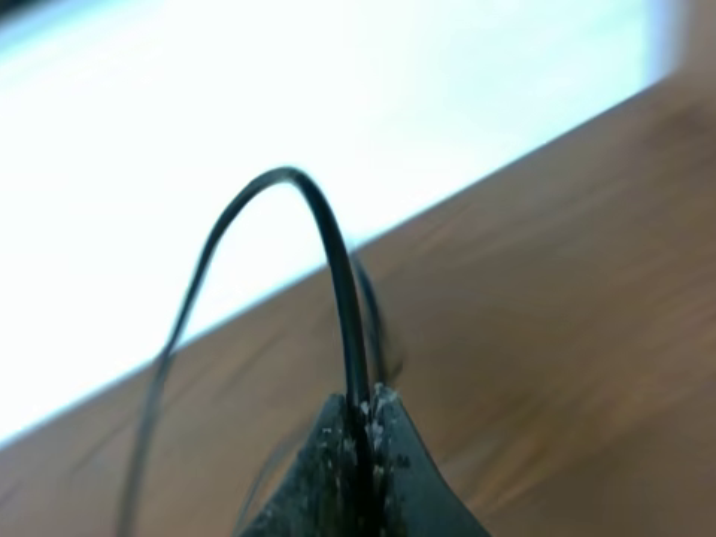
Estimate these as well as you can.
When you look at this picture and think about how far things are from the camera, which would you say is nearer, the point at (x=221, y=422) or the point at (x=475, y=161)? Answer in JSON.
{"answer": "point at (x=221, y=422)"}
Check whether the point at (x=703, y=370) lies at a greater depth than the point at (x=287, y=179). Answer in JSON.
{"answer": false}
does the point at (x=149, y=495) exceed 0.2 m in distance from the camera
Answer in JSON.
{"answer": true}
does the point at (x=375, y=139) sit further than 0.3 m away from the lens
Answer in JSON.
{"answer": true}
